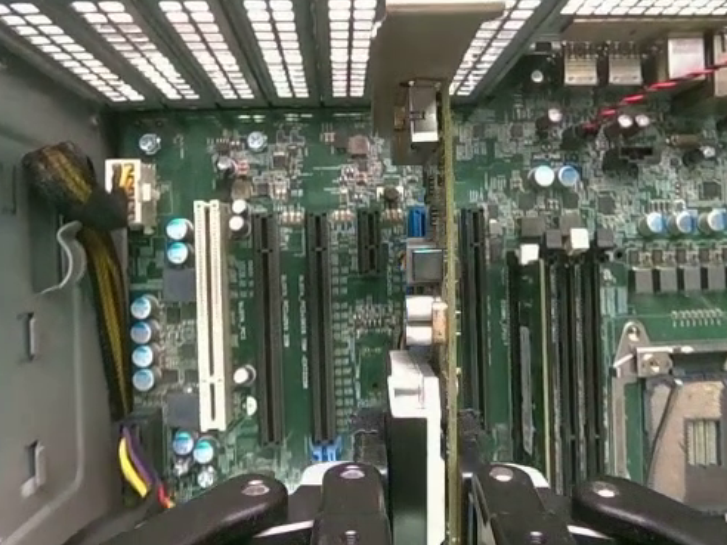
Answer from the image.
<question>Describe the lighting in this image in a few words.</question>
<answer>Bright, with light coming through the vents at the top.</answer>
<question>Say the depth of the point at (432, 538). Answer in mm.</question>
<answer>126 millimeters</answer>
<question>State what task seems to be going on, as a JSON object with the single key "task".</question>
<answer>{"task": "inserting or removing an expansion card in a computer"}</answer>
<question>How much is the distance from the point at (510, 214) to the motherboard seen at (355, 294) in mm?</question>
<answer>71 millimeters</answer>
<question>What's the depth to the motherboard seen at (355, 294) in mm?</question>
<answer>234 millimeters</answer>
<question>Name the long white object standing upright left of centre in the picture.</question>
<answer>It is a white expansion card slot on a circuit board.</answer>
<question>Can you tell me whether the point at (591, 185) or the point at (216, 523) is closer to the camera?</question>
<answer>the point at (216, 523)</answer>
